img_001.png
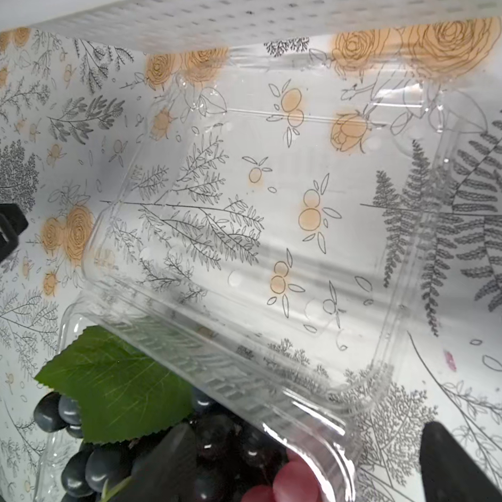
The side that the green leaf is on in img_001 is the left.
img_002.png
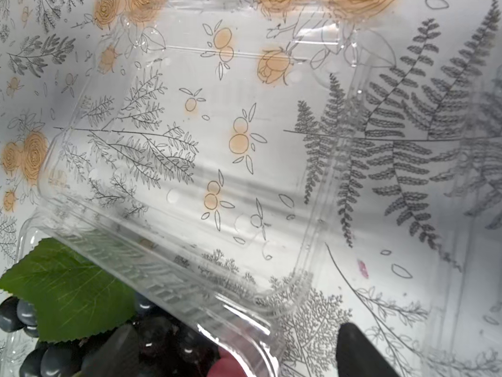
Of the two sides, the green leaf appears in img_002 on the left.
